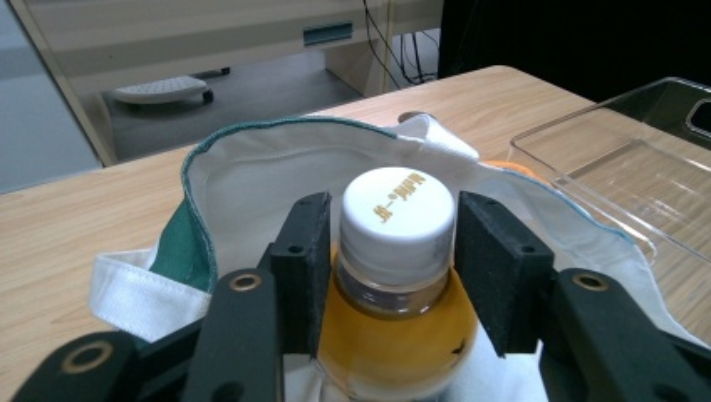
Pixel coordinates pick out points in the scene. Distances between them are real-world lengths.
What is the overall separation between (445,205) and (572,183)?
0.199m

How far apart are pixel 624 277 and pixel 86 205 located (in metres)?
0.420

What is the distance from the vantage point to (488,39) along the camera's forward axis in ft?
4.516

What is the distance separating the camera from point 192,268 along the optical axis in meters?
0.148

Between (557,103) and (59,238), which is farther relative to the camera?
(557,103)

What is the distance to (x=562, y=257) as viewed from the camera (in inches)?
7.85

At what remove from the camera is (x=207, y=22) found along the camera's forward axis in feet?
3.940

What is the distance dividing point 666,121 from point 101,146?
147.2cm

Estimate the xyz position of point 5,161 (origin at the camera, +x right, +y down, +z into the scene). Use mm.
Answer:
(-1079, -122, 1114)

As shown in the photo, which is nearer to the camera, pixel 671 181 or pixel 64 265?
pixel 64 265

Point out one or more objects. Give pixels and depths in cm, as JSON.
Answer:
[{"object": "white cloth bag", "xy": [254, 168], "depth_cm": 16.4}, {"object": "white cap", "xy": [398, 208], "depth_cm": 9.0}, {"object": "bottle", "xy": [394, 293], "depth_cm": 8.9}]

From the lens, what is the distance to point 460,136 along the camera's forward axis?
436 mm

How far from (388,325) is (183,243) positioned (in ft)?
0.350

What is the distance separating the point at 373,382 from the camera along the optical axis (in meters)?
0.089

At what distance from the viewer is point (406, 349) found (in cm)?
8.9

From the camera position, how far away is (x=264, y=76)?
201.6 centimetres

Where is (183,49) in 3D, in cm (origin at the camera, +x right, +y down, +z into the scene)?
(-57.9, -51.1, 121.3)
